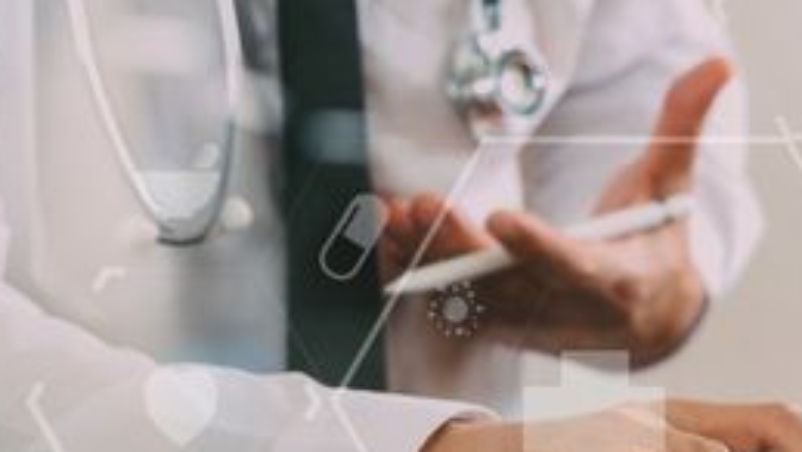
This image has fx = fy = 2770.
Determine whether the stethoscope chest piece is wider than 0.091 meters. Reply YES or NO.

NO

